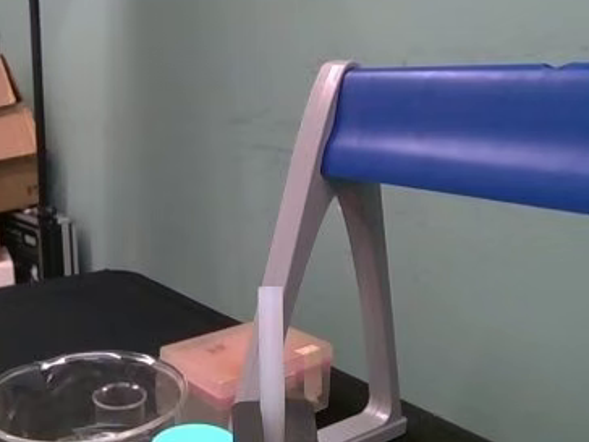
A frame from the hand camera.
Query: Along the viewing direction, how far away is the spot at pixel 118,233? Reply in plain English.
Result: The camera is separated from the spot at pixel 118,233 by 160.8 centimetres.
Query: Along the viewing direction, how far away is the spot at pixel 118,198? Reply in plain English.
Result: The camera is separated from the spot at pixel 118,198 by 158.0 centimetres.
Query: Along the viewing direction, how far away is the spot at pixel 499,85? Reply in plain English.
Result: The camera is separated from the spot at pixel 499,85 by 32.0 centimetres.
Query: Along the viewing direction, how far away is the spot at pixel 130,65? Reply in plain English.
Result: The camera is separated from the spot at pixel 130,65 by 143.8 centimetres.
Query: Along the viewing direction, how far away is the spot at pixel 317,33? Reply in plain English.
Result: The camera is separated from the spot at pixel 317,33 by 95.4 centimetres.
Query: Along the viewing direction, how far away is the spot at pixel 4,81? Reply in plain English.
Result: The camera is separated from the spot at pixel 4,81 by 176.8 centimetres.
